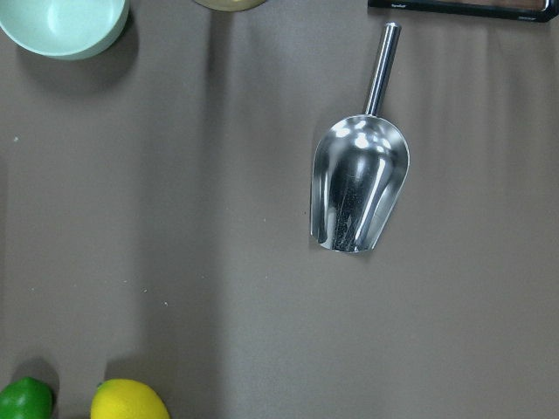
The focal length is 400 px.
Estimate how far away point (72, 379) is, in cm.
44.3
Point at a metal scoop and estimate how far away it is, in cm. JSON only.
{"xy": [362, 156], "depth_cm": 42.7}
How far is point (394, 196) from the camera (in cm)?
43.5
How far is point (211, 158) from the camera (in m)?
0.453
